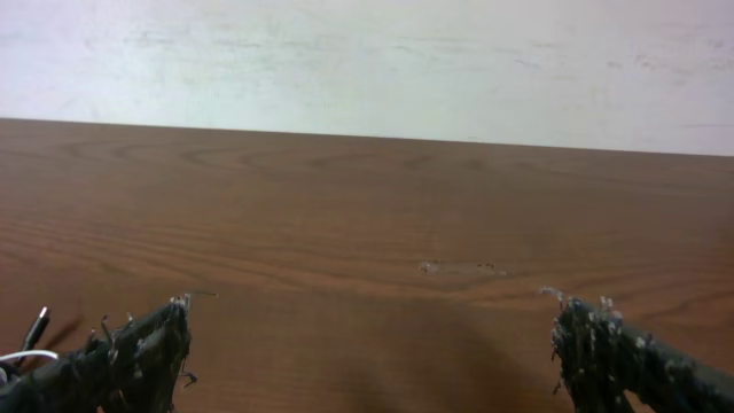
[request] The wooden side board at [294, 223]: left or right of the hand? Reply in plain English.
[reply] I'd say left.
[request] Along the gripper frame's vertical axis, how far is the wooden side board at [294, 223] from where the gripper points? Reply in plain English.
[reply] Shift 4.7 in down.
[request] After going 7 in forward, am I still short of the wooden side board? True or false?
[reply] True
